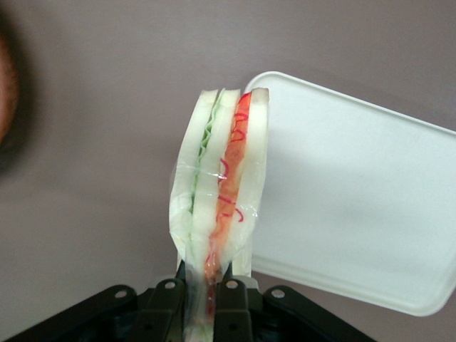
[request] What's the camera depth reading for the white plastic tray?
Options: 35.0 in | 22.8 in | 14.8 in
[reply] 14.8 in
